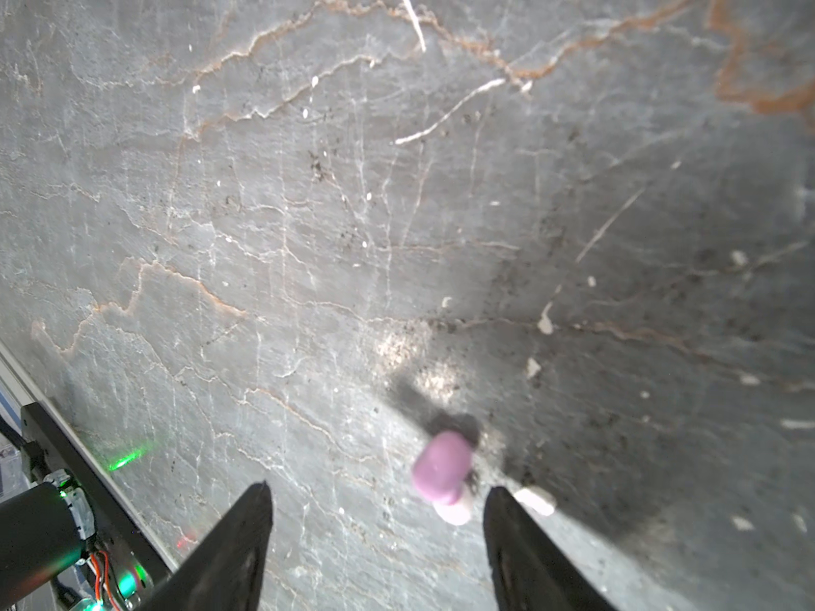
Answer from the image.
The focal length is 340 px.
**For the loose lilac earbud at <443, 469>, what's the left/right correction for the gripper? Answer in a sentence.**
Centering the tool tip on the loose lilac earbud at <443, 469> calls for a sideways translation of 0.019 meters to the right.

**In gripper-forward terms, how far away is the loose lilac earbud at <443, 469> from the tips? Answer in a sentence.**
Moving straight along its axis, the tool tip reaches the level of the loose lilac earbud at <443, 469> after 0.014 meters.

